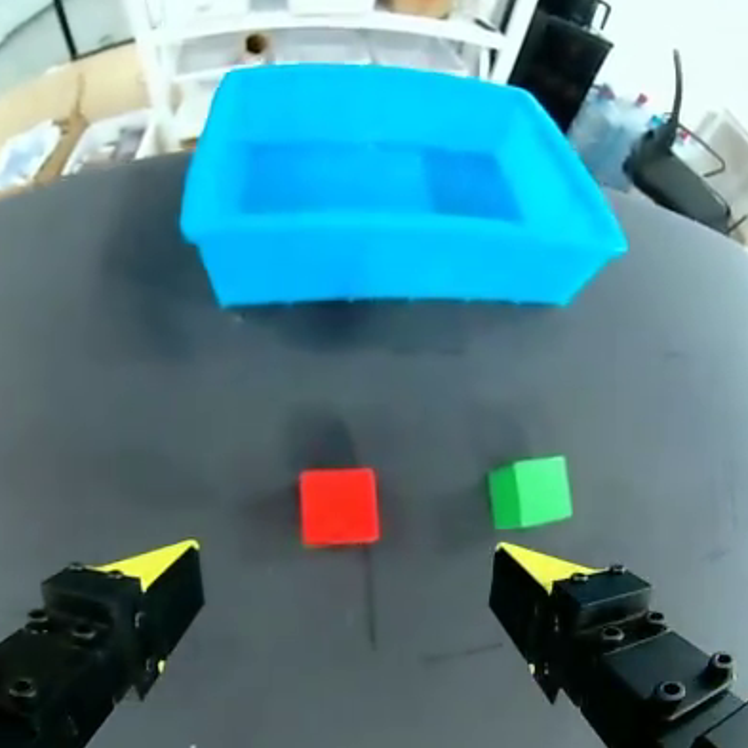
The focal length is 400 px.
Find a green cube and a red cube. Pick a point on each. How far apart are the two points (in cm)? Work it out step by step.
Green cube: pixel (531, 492), depth ≈ 16.7 cm
Red cube: pixel (339, 503), depth ≈ 15.9 cm
Difference in the image plane ≈ 8.8 cm
Depth difference = 16.7 - 15.9 = 0.8 cm
Straight-line distance = √(difference in the image plane² + depth difference²) = √(8.8² + 0.8²) = 8.8 cm
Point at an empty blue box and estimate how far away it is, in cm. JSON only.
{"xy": [396, 202], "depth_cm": 25.0}
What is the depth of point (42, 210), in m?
0.232
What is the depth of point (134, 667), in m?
0.061
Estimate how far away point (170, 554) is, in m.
0.093
